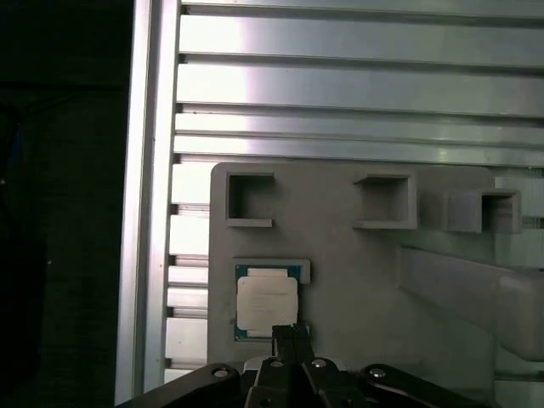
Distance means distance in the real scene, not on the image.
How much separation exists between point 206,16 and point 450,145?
218 mm

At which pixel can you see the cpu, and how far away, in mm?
(266, 304), 239 mm

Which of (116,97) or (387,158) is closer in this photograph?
(387,158)

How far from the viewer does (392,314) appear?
0.25 m

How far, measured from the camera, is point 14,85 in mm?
1073

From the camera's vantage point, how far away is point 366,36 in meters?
0.27

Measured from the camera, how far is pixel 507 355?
0.854 ft

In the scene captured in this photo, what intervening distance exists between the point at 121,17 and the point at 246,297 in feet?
3.94

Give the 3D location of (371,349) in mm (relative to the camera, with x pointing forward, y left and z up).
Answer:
(254, -76, -108)

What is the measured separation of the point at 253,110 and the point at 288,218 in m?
0.09

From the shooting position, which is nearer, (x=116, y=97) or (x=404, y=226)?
(x=404, y=226)

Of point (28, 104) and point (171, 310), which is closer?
point (171, 310)

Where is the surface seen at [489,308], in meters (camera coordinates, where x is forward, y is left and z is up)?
(0.138, -0.091, -0.042)

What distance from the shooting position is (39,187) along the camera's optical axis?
1.11 meters

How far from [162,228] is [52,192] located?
1.06 m

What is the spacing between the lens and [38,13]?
110.4cm

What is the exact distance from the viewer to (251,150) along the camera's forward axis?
0.27 metres

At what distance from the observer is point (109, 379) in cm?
108.4
